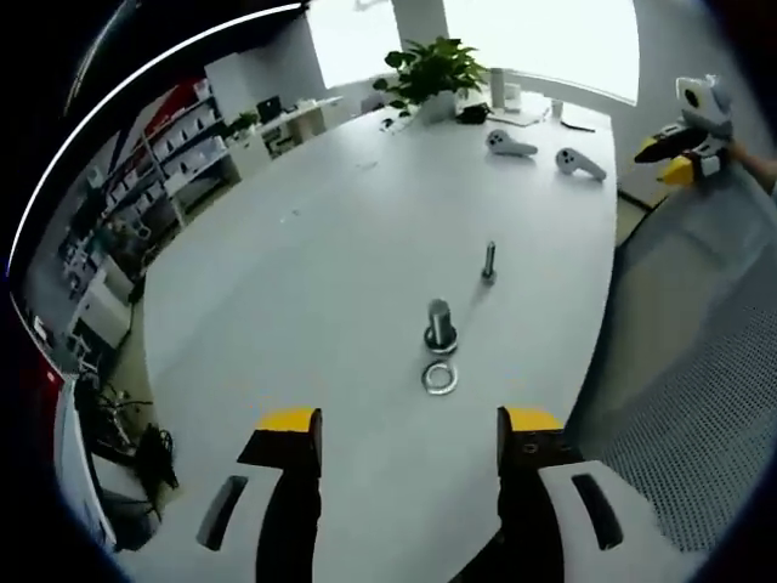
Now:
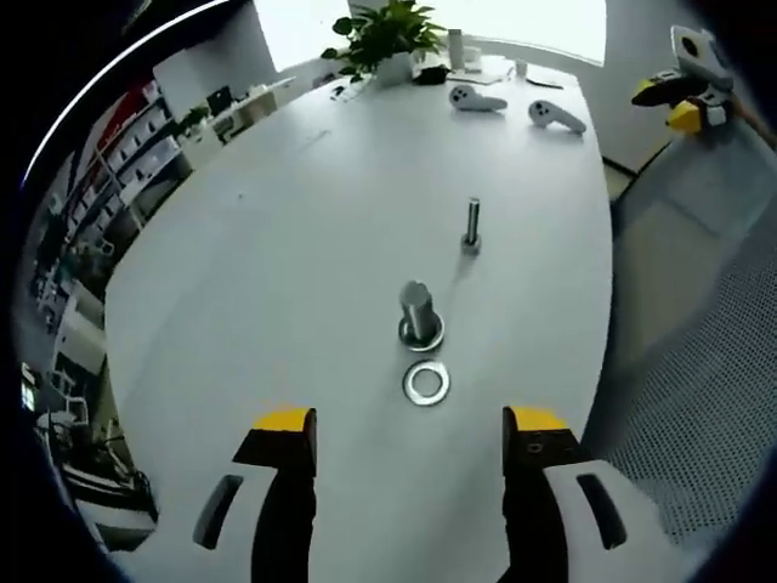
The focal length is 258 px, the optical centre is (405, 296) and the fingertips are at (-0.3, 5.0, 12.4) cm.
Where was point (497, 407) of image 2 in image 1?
[494, 403]
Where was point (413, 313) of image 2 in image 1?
[436, 322]
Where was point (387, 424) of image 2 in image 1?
[406, 407]
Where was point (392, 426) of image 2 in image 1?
[409, 409]
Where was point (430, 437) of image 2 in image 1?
[438, 421]
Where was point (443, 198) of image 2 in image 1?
[471, 234]
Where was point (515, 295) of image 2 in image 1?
[518, 320]
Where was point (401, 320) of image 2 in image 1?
[427, 326]
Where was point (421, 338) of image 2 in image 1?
[440, 343]
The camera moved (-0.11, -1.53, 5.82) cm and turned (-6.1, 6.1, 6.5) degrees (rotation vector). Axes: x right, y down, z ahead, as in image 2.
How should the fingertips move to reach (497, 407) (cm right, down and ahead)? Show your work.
Same point in image 1: (494, 403)
Lens distortion: large, but it mostly cancels out here
With the camera's turn undone = (494, 403) rotated by (6.1, -6.1, -6.5) degrees = (471, 361)
Parallax in y = 361 - 407 = -46 px
Pixels from centre = 361 - 296 = 65 px
Depth = (focal length · move down - pixels from centre · move ahead) / parallax = (258 · (-1.53) - 65 · 5.82) / (-46) = (-394.74 - 378.3) / (-46) = -773.04 / (-46) = 16.8 cm
Right of the camera ≈ 6.7 cm
Down from the camera ≈ 8.1 cm
Offset = (right, down, depth) - fingertips = (6.7, 8.1, 16.8) - (-0.3, 5.0, 12.4) = (7.0, 3.1, 4.4) cm
Between the fingers? no
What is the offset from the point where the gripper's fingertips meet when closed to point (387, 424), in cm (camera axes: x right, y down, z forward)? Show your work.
Same point in image 1: (406, 407)
Lens distortion: too large to triangulate
Estimated depth ≈ 17.6 cm
Right of the camera ≈ -1.3 cm
Down from the camera ≈ 9.6 cm
Offset = (right, down, depth) - fingertips = (-1.3, 9.6, 17.6) - (-0.3, 5.0, 12.4) = (-1.0, 4.6, 5.2) cm
Between the fingers? no
